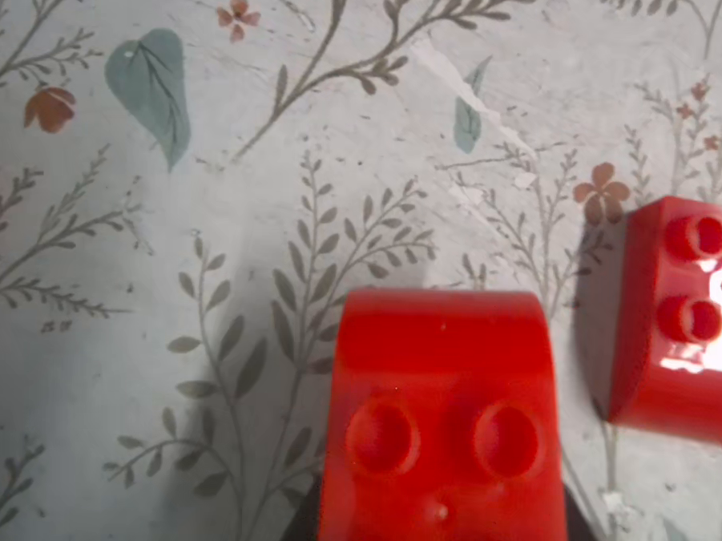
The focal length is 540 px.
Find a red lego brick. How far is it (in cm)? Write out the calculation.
Position in the image: (442, 532)
Opposite edges: (322, 482), (561, 482)
Size in the image = 561 - 322 = 239 px
Actual size ~ 3.1 cm
Distance from the camera = focal length * actual size / size in the image = 540 * 3.1 / 239 = 7.0 cm
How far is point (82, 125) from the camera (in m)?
0.13
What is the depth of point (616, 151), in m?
0.14
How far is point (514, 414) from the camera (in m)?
0.07
